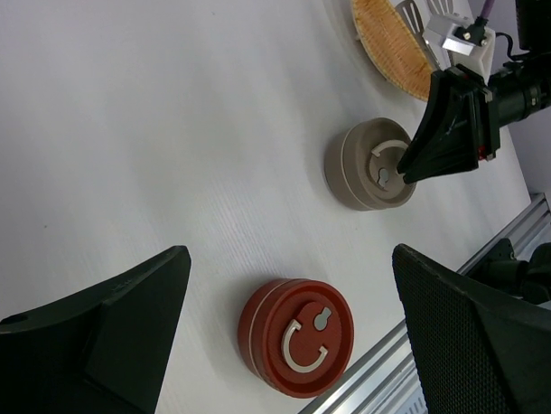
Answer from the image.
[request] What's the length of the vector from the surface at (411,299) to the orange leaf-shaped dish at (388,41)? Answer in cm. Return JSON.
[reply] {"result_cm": 53.1}
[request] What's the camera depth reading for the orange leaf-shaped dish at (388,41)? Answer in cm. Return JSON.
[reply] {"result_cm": 54.7}
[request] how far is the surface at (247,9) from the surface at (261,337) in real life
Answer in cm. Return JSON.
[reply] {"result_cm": 38.0}
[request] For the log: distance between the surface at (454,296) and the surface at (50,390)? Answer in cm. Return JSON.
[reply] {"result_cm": 9.4}
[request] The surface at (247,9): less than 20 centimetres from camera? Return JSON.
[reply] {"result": false}
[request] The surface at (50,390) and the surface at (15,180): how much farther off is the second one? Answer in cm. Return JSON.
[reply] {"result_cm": 23.0}
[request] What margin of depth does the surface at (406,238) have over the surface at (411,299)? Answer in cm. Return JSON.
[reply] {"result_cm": 40.9}
